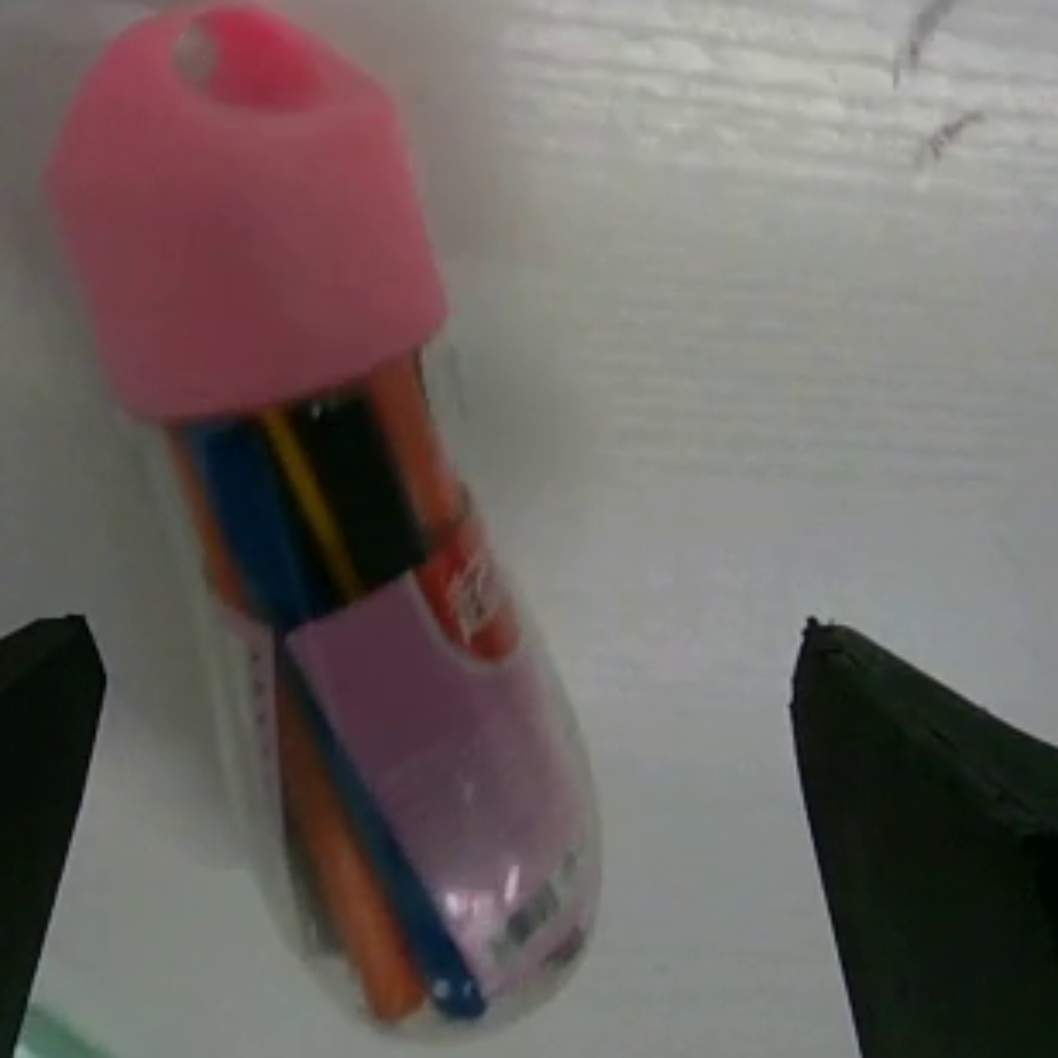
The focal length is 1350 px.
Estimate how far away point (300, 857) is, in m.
0.173
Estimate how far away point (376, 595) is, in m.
0.158
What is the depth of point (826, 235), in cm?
19.4
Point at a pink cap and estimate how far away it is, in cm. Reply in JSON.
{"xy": [231, 190], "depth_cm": 14.0}
